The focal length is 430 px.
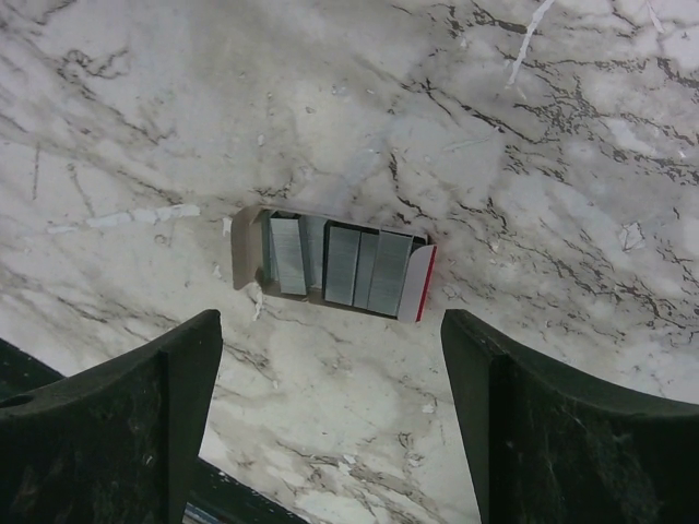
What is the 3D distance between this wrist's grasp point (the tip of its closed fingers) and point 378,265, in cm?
3.3

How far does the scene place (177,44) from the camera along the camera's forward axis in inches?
6.11

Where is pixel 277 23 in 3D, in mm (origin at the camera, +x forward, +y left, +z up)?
(145, 25, 82)

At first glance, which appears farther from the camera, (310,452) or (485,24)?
(310,452)

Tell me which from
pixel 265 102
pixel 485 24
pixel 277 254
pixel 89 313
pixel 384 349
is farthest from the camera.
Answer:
pixel 89 313

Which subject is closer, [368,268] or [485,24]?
[485,24]

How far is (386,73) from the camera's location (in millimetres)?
145

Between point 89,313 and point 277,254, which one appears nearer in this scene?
point 277,254

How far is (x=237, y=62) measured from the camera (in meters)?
0.154

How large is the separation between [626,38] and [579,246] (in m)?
0.069

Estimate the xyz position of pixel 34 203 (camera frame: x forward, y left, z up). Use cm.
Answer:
(20.8, 15.5, 3.0)

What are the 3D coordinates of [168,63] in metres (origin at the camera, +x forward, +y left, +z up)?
(0.159, 0.068, 0.075)

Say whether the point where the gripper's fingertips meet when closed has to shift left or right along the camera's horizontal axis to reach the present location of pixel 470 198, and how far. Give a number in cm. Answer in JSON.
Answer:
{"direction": "right", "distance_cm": 5.1}

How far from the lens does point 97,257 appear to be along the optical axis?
0.217 metres

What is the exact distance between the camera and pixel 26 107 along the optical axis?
0.182 m

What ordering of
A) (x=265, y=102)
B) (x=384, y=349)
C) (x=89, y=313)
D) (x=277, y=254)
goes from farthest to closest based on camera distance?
(x=89, y=313) > (x=384, y=349) > (x=277, y=254) > (x=265, y=102)

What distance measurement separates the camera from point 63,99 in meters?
0.176

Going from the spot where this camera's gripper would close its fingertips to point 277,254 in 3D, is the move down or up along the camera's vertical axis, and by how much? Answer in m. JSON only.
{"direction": "up", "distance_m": 0.022}

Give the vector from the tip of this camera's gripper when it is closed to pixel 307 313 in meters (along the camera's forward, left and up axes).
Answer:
(0.056, 0.014, -0.006)

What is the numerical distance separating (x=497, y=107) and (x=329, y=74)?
5.9cm

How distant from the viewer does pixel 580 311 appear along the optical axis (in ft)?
0.571

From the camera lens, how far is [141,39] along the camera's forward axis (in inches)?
6.19

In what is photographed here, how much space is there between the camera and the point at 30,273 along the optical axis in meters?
0.234

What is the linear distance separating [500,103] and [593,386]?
99 mm

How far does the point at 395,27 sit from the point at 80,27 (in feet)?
0.390

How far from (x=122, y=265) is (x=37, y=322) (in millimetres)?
88

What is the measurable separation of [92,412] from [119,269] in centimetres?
16.5
